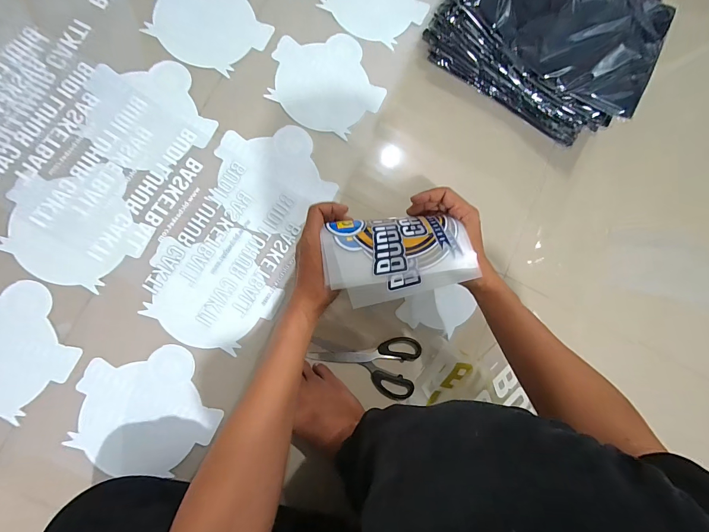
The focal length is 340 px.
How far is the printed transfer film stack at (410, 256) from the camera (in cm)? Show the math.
Opposite edges: (323, 268), (474, 250)
Real size ≈ 19.6 cm
Size in the image = √((474 - 323)² + (268 - 250)²) = 152 px
Distance = focal length × real size / size in the image = 340 × 19.6 / 152 = 43.8 cm
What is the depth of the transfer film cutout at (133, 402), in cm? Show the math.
Opposite edges: (79, 412), (224, 412)
Real size ≈ 21.7 cm
Size in the image = 224 - 79 = 145 px
Distance = focal length × real size / size in the image = 340 × 21.7 / 145 = 50.9 cm
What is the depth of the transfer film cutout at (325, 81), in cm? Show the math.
Opposite edges: (265, 95), (386, 95)
Real size ≈ 21.4 cm
Size in the image = 386 - 265 = 121 px
Distance = focal length × real size / size in the image = 340 × 21.4 / 121 = 60.1 cm
